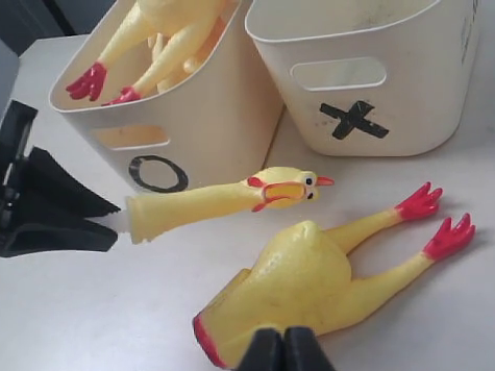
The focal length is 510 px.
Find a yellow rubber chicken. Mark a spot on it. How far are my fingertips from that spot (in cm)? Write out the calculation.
Where the fingertips would meet: pixel (280, 364), depth ~ 12.0 cm
Yellow rubber chicken: pixel (299, 283), depth ~ 36.8 cm
Forward = object depth - fingertip depth = 36.8 - 12.0 = 24.8 cm
Right of the fingertips ~ 1.2 cm
Down from the fingertips ~ 0.8 cm
Straight-line distance = sqrt(forward**2 + right**2 + down**2) = sqrt(24.8**2 + 1.2**2 + 0.8**2) = 24.8 cm
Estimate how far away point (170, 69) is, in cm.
46.6
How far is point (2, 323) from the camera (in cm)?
53.0
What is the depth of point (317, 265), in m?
0.373
